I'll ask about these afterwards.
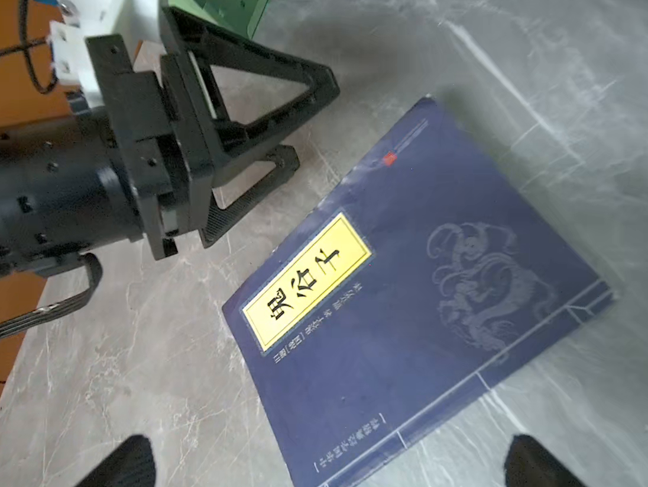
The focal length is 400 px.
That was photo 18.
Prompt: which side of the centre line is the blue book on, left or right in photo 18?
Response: right

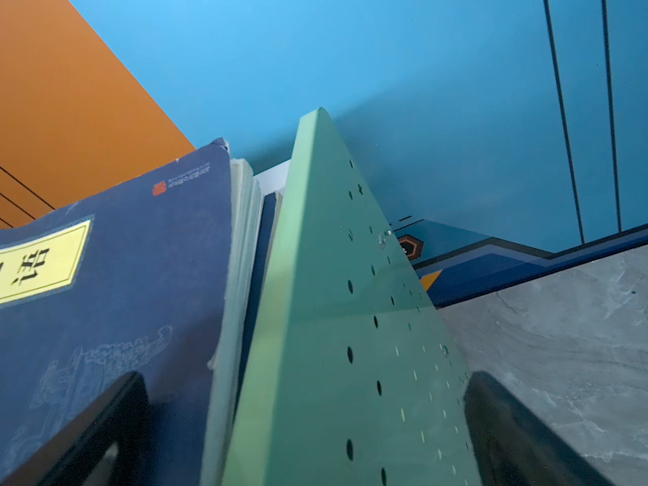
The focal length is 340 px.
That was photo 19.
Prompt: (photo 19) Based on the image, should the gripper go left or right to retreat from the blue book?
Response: right

